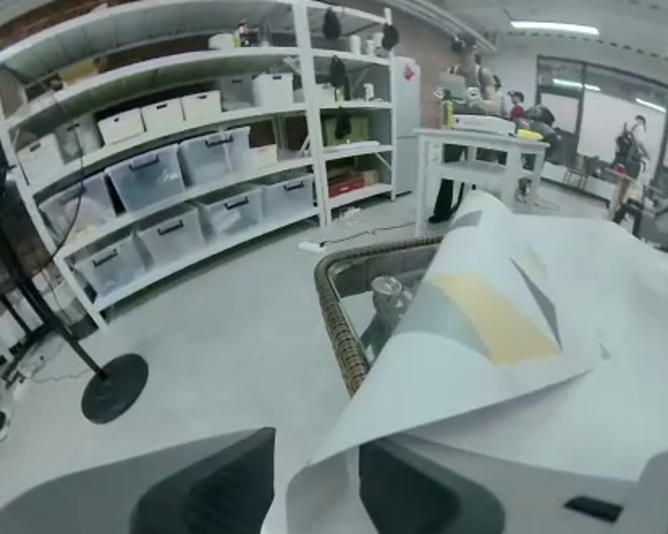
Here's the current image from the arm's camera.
- I want to know how far the point at (x=249, y=371) is from the camera. Use a full sentence.
- From the lens, the point at (x=249, y=371) is about 0.98 m away.
- Distance from the point at (x=249, y=371) to the point at (x=351, y=199)? Use a full sentence.
- The point at (x=249, y=371) lies at a distance from the point at (x=351, y=199) of about 1.96 m.
- Please compute the straight-line distance between the point at (x=338, y=193) and the point at (x=304, y=172). Use a full sentence.
- The distance from the point at (x=338, y=193) to the point at (x=304, y=172) is 0.51 m.
- Tell me the depth offset from the point at (x=167, y=259) to the point at (x=338, y=193). Use a full sentence.
- The additional distance from the camera to the point at (x=338, y=193), beyond the point at (x=167, y=259), is 0.97 m.
